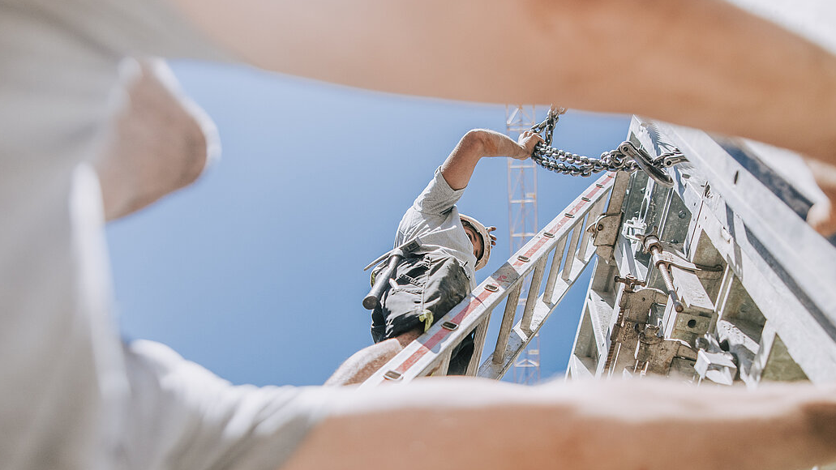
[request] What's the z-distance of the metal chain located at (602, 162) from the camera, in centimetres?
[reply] 237.9 centimetres.
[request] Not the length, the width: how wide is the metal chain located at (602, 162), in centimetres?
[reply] 8.2 centimetres.
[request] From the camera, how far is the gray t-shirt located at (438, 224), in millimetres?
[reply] 2555 millimetres.
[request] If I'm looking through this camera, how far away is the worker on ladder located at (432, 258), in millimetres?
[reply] 2382 millimetres.
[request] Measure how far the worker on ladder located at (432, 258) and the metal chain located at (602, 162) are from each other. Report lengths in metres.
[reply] 0.714 metres.
